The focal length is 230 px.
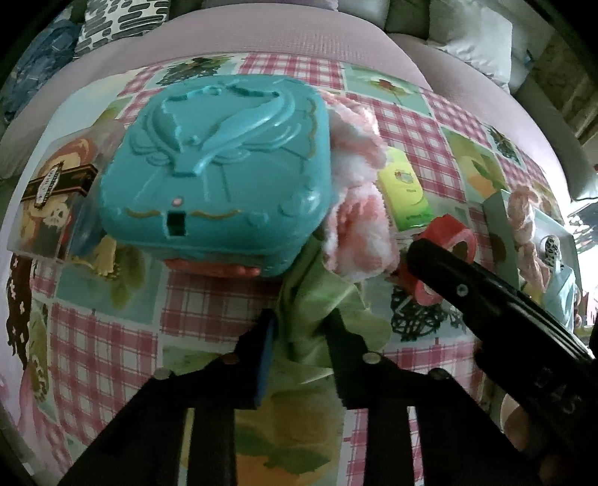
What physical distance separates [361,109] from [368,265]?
10.0 centimetres

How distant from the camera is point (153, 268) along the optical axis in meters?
0.129

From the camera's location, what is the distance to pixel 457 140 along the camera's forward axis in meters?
0.208

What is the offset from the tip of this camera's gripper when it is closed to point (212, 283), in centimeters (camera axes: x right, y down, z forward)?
(-5.1, -1.9, 0.1)

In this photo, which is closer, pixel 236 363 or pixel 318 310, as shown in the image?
pixel 236 363

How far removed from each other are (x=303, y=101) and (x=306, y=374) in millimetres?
131

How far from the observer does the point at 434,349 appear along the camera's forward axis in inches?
5.22

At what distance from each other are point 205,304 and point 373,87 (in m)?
0.289

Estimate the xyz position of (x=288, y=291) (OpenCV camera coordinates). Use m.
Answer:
(-0.005, 0.017, 0.111)

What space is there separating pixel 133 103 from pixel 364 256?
0.288 m

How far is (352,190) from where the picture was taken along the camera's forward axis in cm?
8.9

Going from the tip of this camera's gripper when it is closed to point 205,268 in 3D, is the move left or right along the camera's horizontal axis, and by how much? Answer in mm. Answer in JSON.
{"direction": "left", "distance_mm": 39}

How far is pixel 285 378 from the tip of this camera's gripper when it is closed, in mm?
37

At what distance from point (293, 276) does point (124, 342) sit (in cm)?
12.1

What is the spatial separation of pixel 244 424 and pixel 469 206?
0.856 feet

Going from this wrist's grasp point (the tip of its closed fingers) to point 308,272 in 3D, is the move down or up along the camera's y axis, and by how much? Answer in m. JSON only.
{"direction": "up", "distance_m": 0.028}

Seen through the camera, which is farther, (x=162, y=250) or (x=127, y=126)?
(x=127, y=126)

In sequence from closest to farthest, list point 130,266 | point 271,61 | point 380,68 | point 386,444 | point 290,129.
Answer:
1. point 386,444
2. point 290,129
3. point 130,266
4. point 271,61
5. point 380,68

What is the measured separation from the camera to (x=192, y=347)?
4.64 inches

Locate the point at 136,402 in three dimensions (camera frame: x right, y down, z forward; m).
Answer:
(-0.052, 0.047, 0.049)

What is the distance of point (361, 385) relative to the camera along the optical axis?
0.210 ft

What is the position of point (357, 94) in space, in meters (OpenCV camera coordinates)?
(0.066, -0.181, 0.202)

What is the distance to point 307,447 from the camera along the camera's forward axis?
0.106 meters

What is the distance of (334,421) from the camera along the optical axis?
113 mm

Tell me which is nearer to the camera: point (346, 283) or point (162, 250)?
point (162, 250)

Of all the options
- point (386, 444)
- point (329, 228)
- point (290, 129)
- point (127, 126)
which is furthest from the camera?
point (127, 126)

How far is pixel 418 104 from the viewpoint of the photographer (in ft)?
0.708
